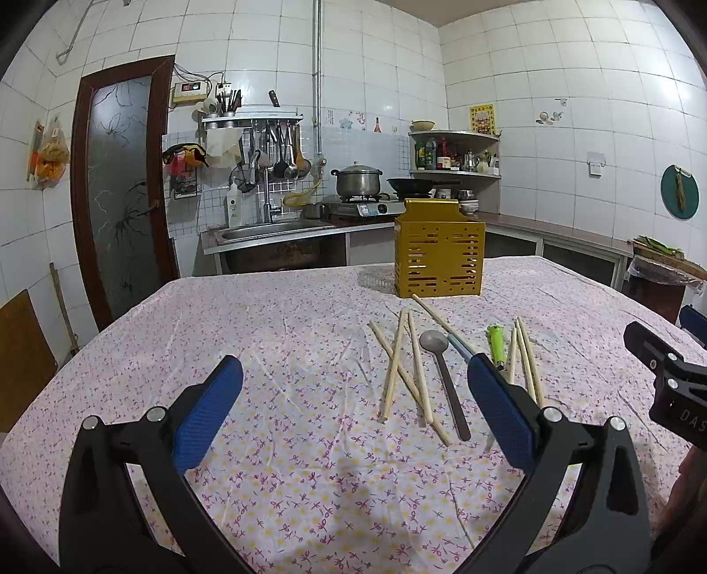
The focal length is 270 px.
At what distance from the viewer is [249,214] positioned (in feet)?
4.844

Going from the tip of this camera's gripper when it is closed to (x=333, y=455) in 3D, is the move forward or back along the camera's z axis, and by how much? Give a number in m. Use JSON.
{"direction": "forward", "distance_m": 0.043}

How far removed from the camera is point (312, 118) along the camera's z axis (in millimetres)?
1506

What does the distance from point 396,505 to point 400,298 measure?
0.356m

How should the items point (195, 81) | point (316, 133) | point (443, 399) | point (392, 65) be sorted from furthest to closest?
point (392, 65), point (316, 133), point (195, 81), point (443, 399)

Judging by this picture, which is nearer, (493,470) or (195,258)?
(493,470)

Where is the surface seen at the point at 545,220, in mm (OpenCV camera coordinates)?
(1427, -456, 1625)

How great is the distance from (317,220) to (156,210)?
3.076ft

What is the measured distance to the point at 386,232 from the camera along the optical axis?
138.8cm

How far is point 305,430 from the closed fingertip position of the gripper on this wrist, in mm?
118

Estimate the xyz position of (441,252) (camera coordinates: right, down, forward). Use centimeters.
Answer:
(14.7, -4.9, 43.6)

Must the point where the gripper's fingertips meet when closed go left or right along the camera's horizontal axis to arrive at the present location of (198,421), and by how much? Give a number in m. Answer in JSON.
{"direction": "left", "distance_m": 0.049}

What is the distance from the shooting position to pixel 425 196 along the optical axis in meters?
1.644

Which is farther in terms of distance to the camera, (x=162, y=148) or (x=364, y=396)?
(x=162, y=148)

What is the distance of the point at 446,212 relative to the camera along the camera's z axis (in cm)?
48.9

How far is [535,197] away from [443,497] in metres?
2.153

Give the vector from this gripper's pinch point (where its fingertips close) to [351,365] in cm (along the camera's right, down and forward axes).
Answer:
(-0.1, 5.7, 15.8)

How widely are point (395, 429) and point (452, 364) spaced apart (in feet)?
0.366

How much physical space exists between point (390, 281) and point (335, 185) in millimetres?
1345

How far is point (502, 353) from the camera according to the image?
0.904 ft

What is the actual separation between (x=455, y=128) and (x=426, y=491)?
2.624m

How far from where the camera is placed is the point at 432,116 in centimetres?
201.6

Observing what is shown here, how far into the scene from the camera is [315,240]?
1.210m

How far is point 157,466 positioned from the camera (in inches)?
1.63

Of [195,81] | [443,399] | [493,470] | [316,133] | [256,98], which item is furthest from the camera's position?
[316,133]

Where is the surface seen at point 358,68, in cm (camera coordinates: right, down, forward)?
(4.0, -155.2, 154.2)

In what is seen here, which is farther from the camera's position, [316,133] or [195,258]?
[316,133]
